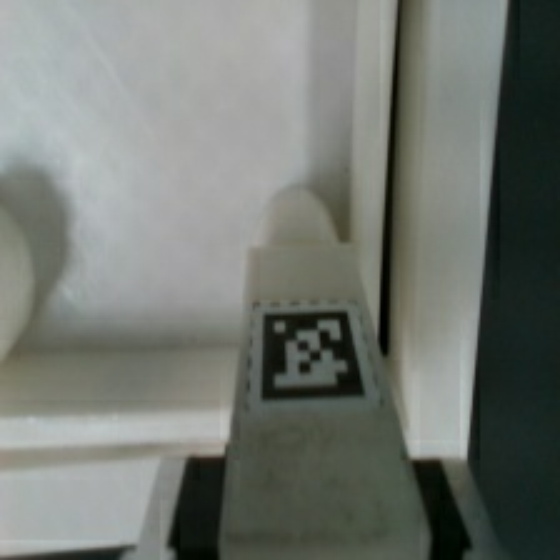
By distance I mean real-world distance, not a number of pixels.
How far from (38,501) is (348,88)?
5.26 inches

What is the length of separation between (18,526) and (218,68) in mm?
115

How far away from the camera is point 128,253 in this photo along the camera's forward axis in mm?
146

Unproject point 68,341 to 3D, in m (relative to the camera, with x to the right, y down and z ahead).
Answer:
(-0.083, 0.014, 0.154)

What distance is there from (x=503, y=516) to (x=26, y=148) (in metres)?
0.21

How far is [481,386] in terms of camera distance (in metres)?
0.16

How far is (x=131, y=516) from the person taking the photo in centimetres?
13.9

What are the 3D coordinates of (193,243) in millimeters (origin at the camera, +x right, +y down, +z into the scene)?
(-33, -7, 146)

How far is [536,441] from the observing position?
16.8 centimetres

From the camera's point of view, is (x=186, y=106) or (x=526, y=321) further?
(x=526, y=321)

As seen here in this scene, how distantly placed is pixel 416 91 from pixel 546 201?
0.07m

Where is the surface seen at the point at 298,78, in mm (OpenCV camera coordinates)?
(5, -38, 134)

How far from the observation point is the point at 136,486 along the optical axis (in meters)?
0.14

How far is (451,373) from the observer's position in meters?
0.13

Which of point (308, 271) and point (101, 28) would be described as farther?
point (101, 28)

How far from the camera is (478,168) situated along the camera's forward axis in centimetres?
11.3

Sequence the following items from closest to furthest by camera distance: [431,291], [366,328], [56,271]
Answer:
1. [366,328]
2. [431,291]
3. [56,271]

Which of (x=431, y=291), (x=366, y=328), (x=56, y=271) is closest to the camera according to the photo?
(x=366, y=328)

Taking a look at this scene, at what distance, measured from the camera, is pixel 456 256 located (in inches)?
4.67

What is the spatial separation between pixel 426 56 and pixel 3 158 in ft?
0.46

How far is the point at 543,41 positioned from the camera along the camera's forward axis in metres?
0.13

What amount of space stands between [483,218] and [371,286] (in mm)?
34
